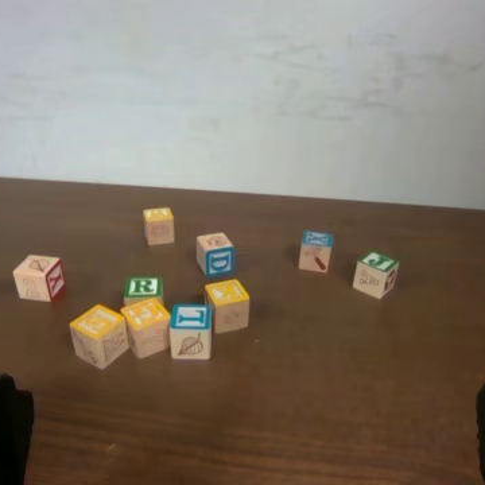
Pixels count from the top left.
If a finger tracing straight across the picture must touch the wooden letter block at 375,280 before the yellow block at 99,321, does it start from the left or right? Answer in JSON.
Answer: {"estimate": "right"}
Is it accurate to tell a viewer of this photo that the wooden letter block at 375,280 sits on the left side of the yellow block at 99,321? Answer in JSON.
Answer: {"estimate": "no"}
